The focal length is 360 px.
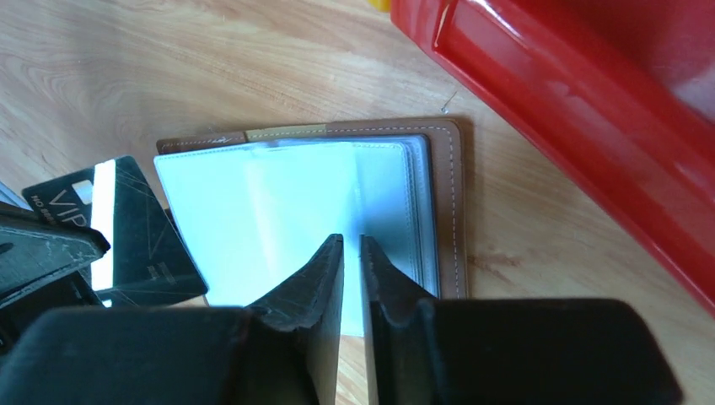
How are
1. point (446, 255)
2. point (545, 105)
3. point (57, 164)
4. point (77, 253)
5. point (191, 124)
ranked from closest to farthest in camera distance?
point (545, 105)
point (446, 255)
point (77, 253)
point (191, 124)
point (57, 164)

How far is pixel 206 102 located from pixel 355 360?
16.1cm

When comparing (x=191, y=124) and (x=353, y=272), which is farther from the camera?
(x=191, y=124)

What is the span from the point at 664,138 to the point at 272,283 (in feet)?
0.55

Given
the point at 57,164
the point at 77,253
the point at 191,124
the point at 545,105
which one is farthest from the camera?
the point at 57,164

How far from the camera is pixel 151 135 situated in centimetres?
22.5

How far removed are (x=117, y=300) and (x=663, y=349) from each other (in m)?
0.24

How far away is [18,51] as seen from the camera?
10.95 inches

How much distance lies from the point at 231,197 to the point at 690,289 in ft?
0.54

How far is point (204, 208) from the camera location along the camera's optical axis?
0.584 feet

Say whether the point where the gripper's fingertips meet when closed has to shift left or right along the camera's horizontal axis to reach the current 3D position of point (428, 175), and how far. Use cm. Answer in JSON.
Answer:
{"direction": "right", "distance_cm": 3.3}

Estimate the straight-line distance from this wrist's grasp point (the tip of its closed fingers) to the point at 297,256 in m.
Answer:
0.03

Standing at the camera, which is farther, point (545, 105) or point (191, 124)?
point (191, 124)

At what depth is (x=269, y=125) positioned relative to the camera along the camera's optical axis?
0.560ft

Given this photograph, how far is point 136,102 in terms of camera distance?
0.22 metres

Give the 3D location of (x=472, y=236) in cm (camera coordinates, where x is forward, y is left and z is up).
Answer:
(13.7, -4.5, -1.4)

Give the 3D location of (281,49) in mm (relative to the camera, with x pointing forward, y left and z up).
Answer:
(152, 31, 64)

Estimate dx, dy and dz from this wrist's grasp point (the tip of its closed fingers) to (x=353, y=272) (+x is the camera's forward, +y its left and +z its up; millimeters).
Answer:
(10, -6, -14)

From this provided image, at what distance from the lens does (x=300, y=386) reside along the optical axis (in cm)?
6.0

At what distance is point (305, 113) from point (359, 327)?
102mm

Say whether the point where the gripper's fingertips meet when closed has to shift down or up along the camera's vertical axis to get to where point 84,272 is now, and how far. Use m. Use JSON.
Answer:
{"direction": "down", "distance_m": 0.020}

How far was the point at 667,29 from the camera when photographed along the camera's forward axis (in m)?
0.09

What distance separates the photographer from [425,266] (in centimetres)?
14.5

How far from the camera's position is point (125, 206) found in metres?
0.19

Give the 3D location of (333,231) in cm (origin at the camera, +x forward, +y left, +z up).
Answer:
(15.7, 0.9, -1.3)

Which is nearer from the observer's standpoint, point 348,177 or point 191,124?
point 348,177
